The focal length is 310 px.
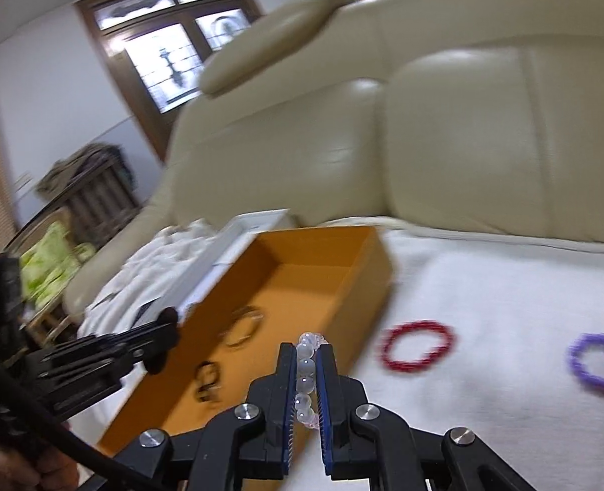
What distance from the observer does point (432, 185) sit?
0.382m

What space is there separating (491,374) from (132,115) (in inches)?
121.71

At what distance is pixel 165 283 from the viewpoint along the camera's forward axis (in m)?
0.618

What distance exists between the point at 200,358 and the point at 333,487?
9.70 inches

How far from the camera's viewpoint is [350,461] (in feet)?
0.207

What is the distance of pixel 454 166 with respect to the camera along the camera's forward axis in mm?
348

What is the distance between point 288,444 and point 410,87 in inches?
18.74

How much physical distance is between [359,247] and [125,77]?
3.064 m

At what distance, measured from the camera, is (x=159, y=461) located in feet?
0.178

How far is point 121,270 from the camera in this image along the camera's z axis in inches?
31.66

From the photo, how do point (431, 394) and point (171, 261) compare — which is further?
point (171, 261)

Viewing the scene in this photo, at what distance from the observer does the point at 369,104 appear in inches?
18.81

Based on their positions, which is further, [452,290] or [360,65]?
[360,65]

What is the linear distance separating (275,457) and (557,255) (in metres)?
0.348

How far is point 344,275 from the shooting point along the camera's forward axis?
0.367m

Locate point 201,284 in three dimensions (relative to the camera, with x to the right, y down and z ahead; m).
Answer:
(-0.182, 0.069, 0.538)

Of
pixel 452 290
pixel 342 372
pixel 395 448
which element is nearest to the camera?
pixel 395 448

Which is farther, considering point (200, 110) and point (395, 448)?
point (200, 110)

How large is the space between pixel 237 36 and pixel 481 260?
2.627 ft

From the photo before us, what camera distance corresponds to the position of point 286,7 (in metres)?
0.566

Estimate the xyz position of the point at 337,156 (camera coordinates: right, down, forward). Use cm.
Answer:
(5.8, -14.9, 50.1)

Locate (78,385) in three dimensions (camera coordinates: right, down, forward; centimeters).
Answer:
(-12.4, 7.4, 12.3)

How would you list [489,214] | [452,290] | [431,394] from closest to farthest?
1. [431,394]
2. [452,290]
3. [489,214]
